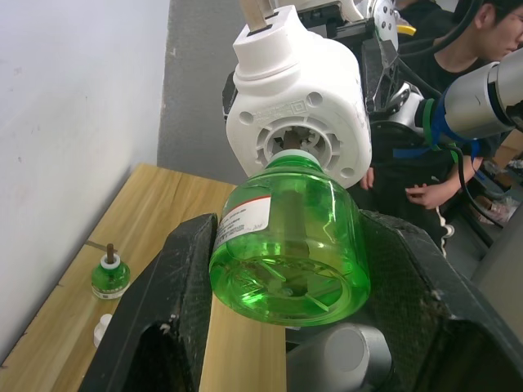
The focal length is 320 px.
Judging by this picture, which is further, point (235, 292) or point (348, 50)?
point (348, 50)

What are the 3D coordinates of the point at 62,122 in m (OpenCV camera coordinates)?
(-0.211, -0.076, 0.331)

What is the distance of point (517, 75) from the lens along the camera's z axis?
0.807 feet

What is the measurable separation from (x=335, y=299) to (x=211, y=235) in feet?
0.126

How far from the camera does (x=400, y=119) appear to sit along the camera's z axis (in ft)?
0.981

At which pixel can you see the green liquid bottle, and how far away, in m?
(285, 237), 0.076 m

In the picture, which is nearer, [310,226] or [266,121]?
[310,226]

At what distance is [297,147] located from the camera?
0.125 m

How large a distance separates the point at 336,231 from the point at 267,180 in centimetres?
2.6

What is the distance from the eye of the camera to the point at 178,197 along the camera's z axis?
0.562 meters

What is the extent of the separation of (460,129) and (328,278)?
0.274m

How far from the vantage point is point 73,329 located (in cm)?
34.8

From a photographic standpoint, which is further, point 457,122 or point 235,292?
point 457,122

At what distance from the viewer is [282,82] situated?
0.354 ft

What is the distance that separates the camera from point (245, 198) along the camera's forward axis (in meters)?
0.091

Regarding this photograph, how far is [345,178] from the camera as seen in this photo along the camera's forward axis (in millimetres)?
129

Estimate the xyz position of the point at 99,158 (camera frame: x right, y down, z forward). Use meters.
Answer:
(-0.227, -0.050, 0.441)

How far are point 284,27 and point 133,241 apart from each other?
42.5cm
